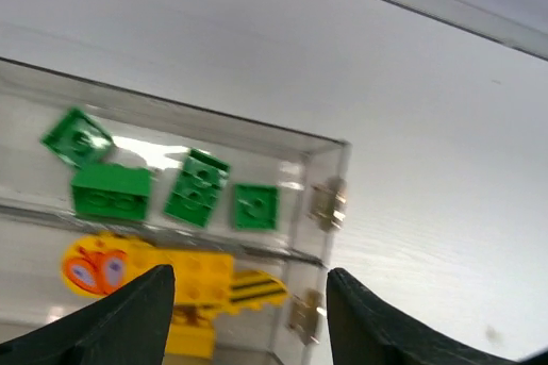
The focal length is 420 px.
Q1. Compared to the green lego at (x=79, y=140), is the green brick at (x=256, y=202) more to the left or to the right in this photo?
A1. right

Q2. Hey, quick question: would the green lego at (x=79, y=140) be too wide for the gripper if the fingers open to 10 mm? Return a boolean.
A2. true

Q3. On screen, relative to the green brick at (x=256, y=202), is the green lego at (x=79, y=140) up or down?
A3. up

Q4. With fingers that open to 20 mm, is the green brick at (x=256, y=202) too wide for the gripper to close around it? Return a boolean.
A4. true

